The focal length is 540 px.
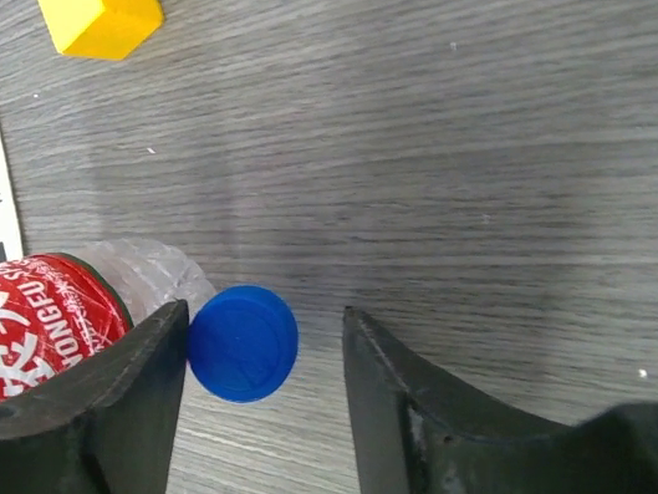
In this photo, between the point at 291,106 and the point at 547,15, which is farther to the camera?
the point at 291,106

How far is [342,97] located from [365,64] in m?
0.010

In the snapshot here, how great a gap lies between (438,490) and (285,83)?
0.117 meters

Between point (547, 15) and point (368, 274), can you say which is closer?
point (547, 15)

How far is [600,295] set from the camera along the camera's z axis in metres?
0.122

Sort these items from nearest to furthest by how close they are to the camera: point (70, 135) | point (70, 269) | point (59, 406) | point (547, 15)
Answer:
1. point (59, 406)
2. point (547, 15)
3. point (70, 269)
4. point (70, 135)

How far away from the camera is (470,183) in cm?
13.1

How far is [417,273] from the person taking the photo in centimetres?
14.1

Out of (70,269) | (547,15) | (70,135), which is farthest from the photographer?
(70,135)

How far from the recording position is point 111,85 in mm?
184

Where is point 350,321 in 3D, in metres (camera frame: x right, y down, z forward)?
(0.005, 0.018, 0.133)

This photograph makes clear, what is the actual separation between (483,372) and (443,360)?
0.033 feet

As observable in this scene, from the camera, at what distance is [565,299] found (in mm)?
125

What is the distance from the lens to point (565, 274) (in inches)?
4.90

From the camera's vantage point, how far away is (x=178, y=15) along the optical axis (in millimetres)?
164

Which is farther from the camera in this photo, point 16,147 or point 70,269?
point 16,147

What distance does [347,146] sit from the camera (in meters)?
0.144

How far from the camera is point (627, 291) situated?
0.119 m

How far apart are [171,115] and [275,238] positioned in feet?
0.182

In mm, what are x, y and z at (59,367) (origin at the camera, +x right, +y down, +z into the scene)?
(-66, 30, 125)

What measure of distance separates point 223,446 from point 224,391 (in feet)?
0.219

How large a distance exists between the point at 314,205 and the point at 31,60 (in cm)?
14.0

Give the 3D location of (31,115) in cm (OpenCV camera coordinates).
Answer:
(-12.2, -5.4, 21.0)
